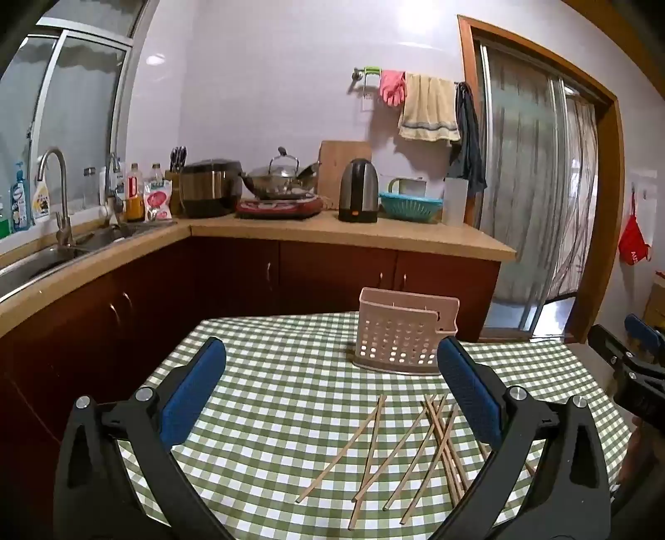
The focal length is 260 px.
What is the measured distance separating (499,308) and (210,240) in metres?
1.875

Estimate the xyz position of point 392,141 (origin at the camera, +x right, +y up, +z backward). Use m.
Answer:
(0.303, 0.629, -1.143)

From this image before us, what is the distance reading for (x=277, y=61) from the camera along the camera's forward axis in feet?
3.476

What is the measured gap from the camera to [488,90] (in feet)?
3.302

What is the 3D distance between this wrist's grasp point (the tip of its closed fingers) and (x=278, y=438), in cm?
28.5

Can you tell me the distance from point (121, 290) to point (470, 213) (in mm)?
1473

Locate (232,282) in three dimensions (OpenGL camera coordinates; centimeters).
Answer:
(-35.9, -5.2, -87.3)

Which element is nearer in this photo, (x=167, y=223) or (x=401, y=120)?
(x=167, y=223)

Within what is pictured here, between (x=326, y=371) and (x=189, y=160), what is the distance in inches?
58.37

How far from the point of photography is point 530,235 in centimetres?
137.8

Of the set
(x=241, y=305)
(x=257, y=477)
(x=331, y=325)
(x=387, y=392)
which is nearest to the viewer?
(x=257, y=477)

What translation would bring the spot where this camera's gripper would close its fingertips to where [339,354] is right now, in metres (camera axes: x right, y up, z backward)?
(0.015, -0.144, -0.381)

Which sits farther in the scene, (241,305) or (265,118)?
(265,118)

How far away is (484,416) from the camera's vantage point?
67 mm

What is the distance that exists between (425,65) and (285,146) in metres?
0.885

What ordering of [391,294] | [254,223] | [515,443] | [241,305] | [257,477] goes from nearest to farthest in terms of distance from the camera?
[515,443]
[257,477]
[391,294]
[254,223]
[241,305]

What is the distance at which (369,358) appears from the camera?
46.3 centimetres

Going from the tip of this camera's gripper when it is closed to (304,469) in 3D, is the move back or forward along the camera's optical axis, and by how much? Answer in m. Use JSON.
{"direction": "forward", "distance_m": 0.129}

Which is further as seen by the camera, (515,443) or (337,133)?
(337,133)

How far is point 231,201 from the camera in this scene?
99.3 cm

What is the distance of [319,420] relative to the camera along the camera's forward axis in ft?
1.139

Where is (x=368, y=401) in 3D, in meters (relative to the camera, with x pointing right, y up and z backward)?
(0.061, -0.225, -0.389)

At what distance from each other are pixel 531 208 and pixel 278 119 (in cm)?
169.3

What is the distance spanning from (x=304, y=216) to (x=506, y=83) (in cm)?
166.8

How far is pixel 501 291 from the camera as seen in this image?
5.079 ft

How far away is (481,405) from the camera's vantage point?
71 mm

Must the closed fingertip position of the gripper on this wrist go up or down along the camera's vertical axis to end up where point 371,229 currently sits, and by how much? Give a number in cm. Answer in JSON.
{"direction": "up", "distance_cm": 16.1}
